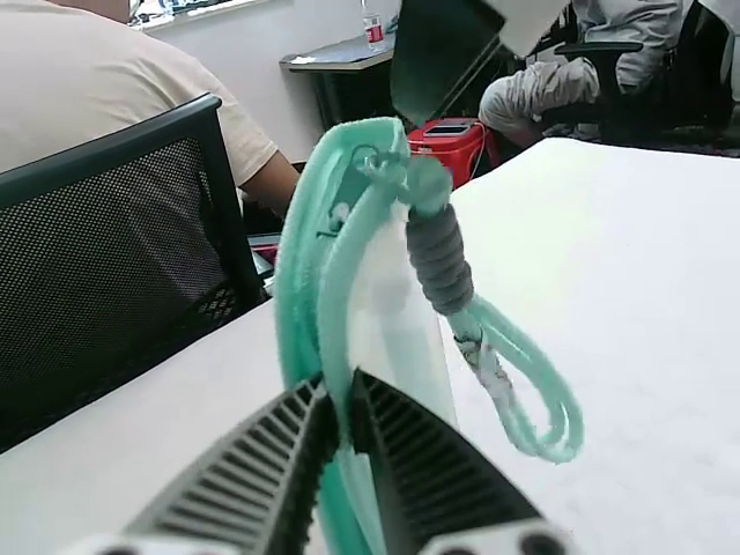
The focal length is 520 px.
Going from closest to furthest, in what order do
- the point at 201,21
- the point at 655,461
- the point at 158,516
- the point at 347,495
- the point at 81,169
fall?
1. the point at 158,516
2. the point at 347,495
3. the point at 655,461
4. the point at 81,169
5. the point at 201,21

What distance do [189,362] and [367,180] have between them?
350 mm

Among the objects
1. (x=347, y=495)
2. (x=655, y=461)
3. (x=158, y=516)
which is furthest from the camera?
(x=655, y=461)

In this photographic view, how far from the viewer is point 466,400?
1.114 ft

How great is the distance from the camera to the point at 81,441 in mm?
383

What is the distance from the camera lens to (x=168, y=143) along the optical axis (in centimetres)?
59.1

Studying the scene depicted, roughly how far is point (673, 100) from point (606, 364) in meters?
1.58

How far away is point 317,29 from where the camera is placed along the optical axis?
8.327ft

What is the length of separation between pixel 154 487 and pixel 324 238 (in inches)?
10.91

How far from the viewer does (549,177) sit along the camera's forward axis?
0.58 metres

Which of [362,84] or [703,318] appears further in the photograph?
[362,84]

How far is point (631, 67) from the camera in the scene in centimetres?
158.1

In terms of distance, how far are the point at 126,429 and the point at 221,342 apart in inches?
3.89

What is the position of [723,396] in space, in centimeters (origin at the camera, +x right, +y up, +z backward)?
(20.0, -6.7, -29.7)

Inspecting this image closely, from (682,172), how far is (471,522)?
0.55 meters

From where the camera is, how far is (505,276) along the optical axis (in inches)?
17.17

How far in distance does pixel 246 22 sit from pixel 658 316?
95.22 inches

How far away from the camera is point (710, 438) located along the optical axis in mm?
277

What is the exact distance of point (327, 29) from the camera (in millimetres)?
2568

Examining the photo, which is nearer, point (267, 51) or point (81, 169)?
point (81, 169)

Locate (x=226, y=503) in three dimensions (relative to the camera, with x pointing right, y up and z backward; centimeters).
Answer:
(-2.5, -3.9, -9.1)

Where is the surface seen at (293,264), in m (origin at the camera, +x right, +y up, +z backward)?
(-0.019, 0.003, -0.129)

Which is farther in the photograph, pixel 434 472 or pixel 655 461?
pixel 655 461
